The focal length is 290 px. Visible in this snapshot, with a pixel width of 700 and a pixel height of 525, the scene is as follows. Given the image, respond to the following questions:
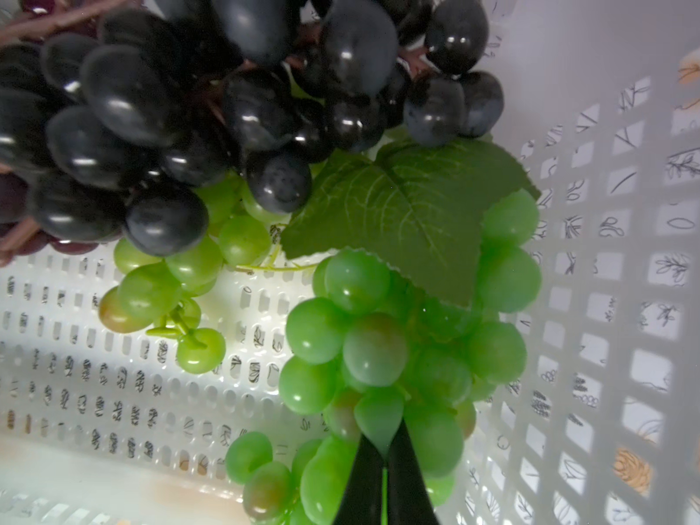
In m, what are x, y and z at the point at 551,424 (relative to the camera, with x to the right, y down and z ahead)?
(0.061, 0.045, 0.082)

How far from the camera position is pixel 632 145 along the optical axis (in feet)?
0.222

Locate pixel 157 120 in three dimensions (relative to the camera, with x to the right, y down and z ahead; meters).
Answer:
(-0.043, -0.030, 0.072)

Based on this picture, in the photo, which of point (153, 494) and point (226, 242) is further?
point (153, 494)

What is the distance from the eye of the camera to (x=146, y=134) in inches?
2.88

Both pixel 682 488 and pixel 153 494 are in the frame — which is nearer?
pixel 682 488

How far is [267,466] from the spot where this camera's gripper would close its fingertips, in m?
0.057

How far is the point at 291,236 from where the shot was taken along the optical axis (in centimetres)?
8.5

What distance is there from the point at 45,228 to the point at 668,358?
14.9 cm

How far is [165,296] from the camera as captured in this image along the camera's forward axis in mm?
121

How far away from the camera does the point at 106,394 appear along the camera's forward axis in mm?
162

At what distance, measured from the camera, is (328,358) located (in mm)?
93

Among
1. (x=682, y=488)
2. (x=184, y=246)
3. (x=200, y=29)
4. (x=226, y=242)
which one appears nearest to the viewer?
(x=682, y=488)

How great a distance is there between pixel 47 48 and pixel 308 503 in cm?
12.3

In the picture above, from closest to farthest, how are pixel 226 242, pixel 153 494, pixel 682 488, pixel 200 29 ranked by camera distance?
pixel 682 488 → pixel 200 29 → pixel 226 242 → pixel 153 494

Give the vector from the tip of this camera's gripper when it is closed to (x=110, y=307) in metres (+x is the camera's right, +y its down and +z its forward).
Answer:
(-0.100, -0.035, 0.027)

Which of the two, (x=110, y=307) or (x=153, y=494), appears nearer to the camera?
(x=110, y=307)

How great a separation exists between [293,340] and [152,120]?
6.3cm

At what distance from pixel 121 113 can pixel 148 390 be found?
0.136 m

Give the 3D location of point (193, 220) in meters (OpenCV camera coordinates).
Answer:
(-0.044, -0.011, 0.089)

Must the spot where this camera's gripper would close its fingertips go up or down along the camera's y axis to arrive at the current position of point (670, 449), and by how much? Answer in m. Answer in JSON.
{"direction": "up", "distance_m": 0.016}

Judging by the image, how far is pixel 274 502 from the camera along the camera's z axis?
0.113 m

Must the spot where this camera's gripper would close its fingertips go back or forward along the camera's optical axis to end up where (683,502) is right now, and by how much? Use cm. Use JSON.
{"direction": "back", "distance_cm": 4.6}

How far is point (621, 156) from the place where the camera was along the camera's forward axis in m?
0.070

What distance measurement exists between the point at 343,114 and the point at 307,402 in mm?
83

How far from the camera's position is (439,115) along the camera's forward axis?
80 millimetres

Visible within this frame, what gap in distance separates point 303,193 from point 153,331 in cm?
8.8
